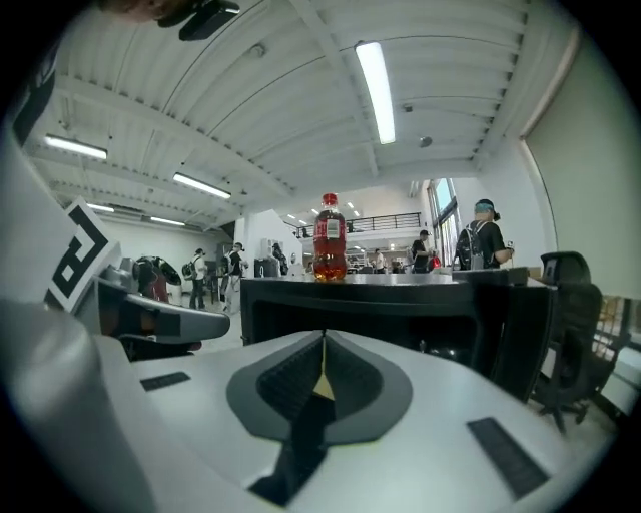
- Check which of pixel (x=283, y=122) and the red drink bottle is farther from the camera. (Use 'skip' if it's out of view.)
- pixel (x=283, y=122)
